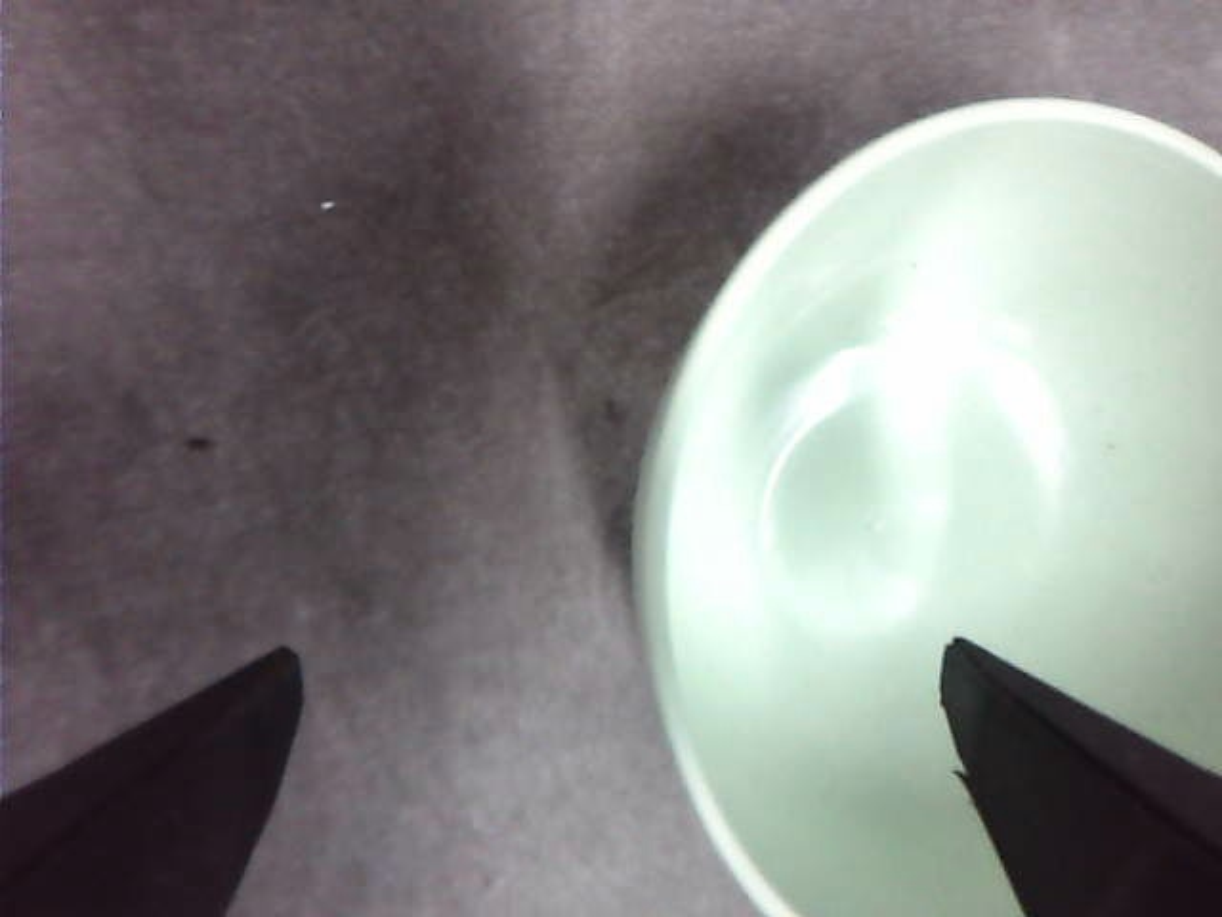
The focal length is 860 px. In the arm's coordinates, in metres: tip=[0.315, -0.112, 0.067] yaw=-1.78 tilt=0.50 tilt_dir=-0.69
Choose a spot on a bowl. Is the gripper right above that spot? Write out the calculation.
Bowl: pixel (936, 430)
Spot straight below the gripper: (632, 667)
Error right in the image ≈ 0.074 m
Error up in the image ≈ 0.039 m
Image right, in the arm's axes = (cos(yaw), sin(yaw)) = (cos(-1.78), sin(-1.78)) = (-0.208, -0.978)
Image up, in the arm's axes = (-sin(yaw), cos(yaw)) = (0.978, -0.208)
Move = error right · image right + error up · image up = 0.074 · (-0.208, -0.978) + 0.039 · (0.978, -0.208) = (0.023, -0.080) m
New position = tip + move = (0.315, -0.112) + (0.023, -0.080) = (0.338, -0.192) m
Distance to move = √(0.023² + (-0.080)²) = 0.083 m
Lined up (within 0.02 m)? 0.083 ≥ 0.02, so no
